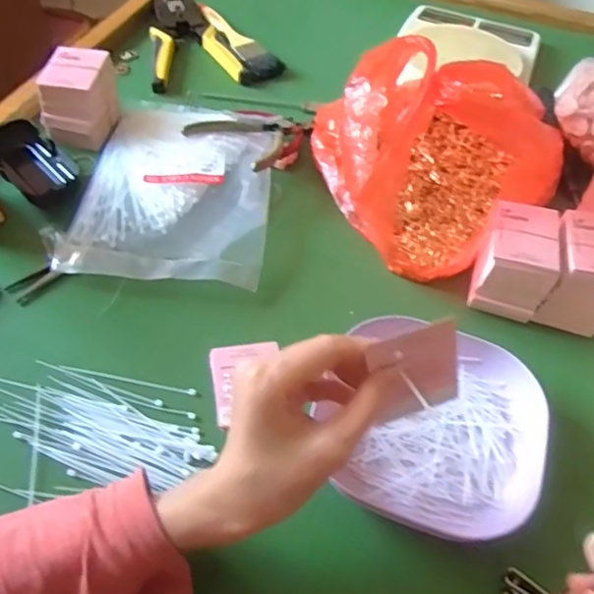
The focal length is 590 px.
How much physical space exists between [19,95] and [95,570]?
1.551ft

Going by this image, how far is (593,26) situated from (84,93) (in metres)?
0.65

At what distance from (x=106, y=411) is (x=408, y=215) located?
0.997ft

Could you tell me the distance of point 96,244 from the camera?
48.0cm

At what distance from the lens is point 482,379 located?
419 millimetres

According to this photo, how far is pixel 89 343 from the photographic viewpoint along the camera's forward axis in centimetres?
45.3

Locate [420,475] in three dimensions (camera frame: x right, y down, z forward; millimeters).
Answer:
(79, 114, 376)

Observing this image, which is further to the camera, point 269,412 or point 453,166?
point 453,166

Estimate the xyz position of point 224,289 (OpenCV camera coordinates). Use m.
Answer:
(-0.057, -0.006, 0.464)

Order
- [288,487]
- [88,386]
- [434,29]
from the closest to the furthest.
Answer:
[288,487]
[88,386]
[434,29]

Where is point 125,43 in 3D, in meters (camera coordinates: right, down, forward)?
(-0.200, -0.294, 0.683)

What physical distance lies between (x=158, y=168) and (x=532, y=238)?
12.65 inches

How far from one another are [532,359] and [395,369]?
0.663 feet

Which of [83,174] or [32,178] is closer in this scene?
[83,174]

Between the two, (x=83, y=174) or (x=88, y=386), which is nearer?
(x=88, y=386)

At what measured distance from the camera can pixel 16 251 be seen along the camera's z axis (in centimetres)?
50.8

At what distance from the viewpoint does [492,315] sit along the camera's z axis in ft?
1.55

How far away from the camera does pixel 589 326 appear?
452mm

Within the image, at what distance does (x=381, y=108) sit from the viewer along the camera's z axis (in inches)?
18.59

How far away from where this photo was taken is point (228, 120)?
579 mm

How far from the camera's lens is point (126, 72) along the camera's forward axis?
64.8 centimetres

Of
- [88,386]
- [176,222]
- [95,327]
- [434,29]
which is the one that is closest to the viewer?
[88,386]

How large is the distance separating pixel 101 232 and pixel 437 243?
28.3 cm
